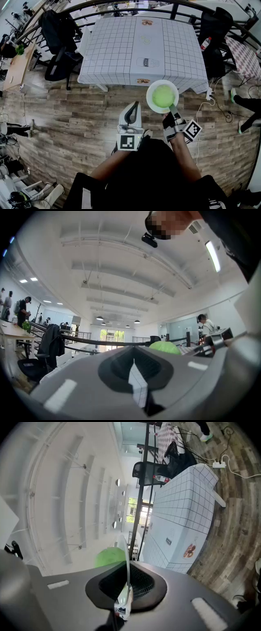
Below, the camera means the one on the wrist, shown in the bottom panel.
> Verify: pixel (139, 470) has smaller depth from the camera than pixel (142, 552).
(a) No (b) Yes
(b) Yes
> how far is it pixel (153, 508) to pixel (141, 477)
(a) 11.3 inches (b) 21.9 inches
(b) 21.9 inches
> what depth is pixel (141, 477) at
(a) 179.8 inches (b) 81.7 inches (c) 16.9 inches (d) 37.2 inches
(d) 37.2 inches
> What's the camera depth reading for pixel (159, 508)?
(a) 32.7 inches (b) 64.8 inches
(a) 32.7 inches
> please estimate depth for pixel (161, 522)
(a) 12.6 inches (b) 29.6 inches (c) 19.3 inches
(b) 29.6 inches
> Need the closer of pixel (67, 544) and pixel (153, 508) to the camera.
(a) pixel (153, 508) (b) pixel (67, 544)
(a) pixel (153, 508)
